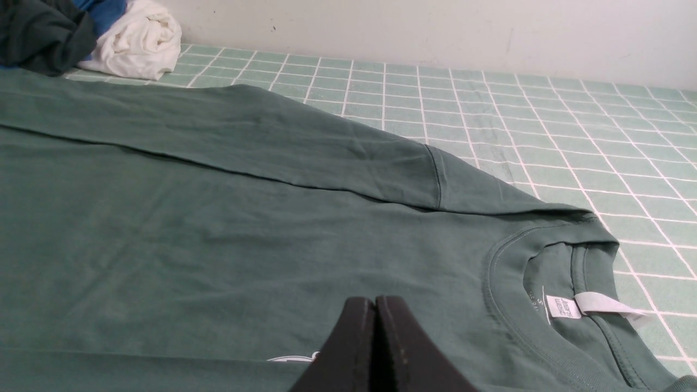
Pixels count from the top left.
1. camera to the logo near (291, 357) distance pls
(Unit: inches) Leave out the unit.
11.4
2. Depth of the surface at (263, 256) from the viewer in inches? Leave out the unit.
14.2
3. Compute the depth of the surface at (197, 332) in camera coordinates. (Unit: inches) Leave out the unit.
11.8
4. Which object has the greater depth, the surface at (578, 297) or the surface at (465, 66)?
surface at (465, 66)
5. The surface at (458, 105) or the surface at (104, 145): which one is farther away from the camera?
surface at (458, 105)
